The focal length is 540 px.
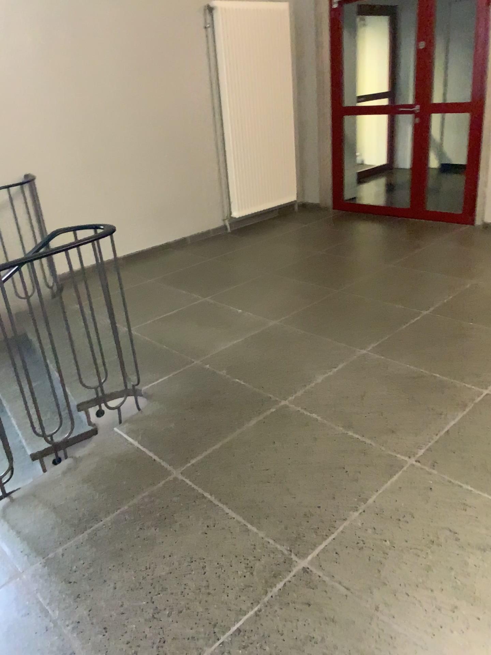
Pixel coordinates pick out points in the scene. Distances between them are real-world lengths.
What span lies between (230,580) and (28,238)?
135 inches

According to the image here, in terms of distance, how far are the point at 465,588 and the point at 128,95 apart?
446 cm

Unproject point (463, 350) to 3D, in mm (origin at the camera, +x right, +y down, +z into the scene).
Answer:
(1194, 165, 2975)

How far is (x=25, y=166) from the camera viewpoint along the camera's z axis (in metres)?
4.25

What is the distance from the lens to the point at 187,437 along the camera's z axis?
8.18ft

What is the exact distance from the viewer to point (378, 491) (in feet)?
6.76

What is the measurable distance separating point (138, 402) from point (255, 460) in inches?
31.4

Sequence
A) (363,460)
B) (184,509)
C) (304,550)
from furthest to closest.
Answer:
(363,460) > (184,509) > (304,550)

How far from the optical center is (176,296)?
4113 millimetres

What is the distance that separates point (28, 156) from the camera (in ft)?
13.9

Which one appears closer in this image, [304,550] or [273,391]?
[304,550]

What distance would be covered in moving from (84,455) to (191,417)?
20.6 inches

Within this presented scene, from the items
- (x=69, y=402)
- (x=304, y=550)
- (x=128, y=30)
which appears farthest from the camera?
(x=128, y=30)

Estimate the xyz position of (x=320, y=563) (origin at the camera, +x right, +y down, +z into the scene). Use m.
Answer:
(0.25, 0.79, 1.78)

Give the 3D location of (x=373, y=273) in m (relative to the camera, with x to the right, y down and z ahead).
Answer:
(1.01, -0.36, 4.25)

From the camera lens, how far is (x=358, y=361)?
2990mm

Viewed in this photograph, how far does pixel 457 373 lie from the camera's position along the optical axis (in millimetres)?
2766

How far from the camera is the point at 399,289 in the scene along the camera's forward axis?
391cm

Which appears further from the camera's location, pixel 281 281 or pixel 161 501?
pixel 281 281

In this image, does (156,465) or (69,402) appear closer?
(156,465)

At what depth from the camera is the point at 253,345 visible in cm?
327

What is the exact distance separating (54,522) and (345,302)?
239 centimetres

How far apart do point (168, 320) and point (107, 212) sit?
163 cm
